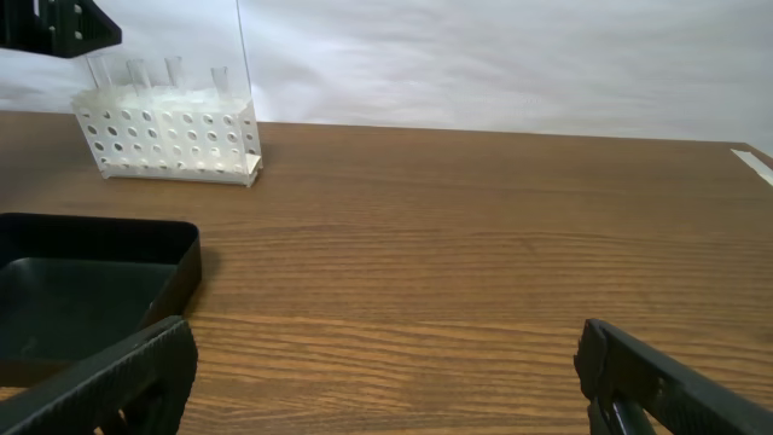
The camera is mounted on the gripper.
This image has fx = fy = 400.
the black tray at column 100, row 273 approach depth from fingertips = 16.4 cm
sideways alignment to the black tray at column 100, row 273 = Left by 24.9 cm
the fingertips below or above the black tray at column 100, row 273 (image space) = Below
